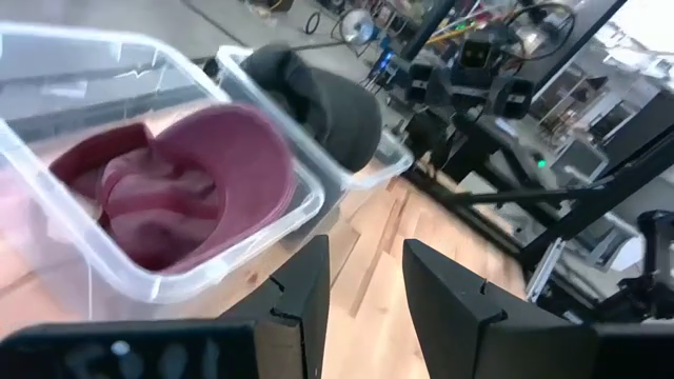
depth of the point at (125, 156) ... 401 millimetres
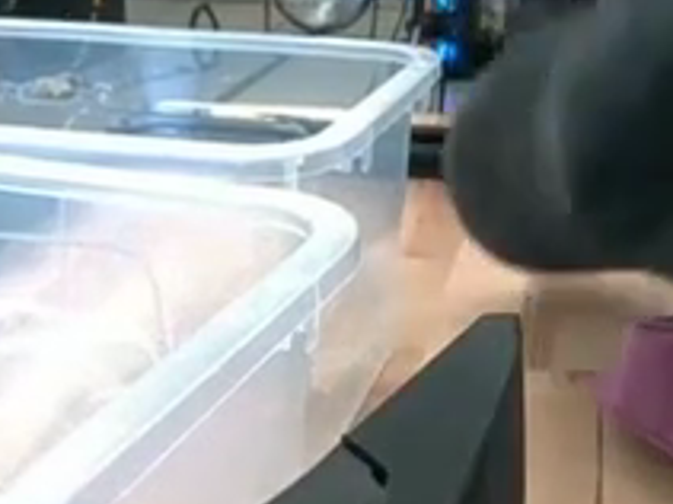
depth of the point at (183, 189) ... 335 millimetres
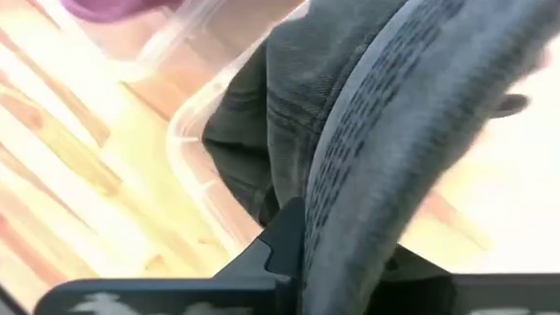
depth of the point at (82, 263) ... 433 millimetres
